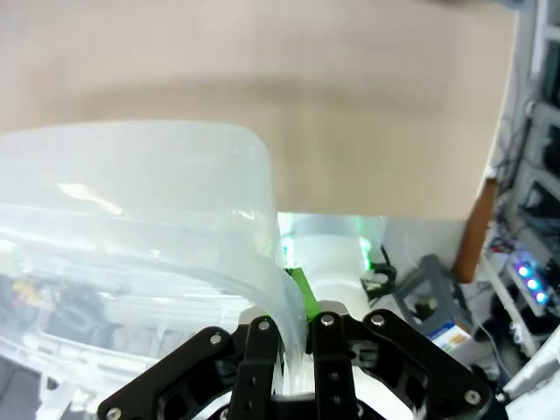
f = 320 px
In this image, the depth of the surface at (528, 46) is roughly 39 in.
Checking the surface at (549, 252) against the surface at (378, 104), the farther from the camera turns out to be the surface at (549, 252).
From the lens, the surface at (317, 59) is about 13 in away.
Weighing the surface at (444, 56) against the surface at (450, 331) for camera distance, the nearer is the surface at (444, 56).
